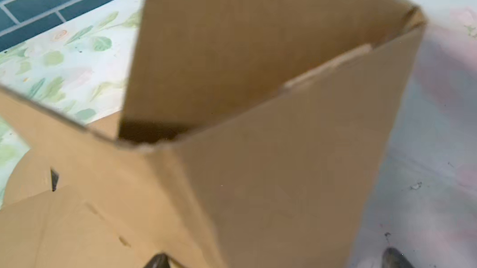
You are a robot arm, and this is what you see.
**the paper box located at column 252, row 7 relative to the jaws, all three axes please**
left by 0.002 meters, up by 0.078 meters, back by 0.015 meters

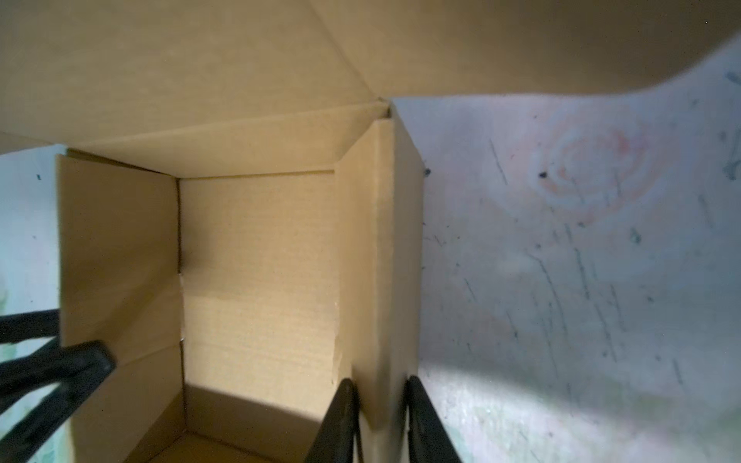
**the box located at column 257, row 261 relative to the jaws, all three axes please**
left by 0.065 meters, up by 0.013 meters, forward by 0.064 meters

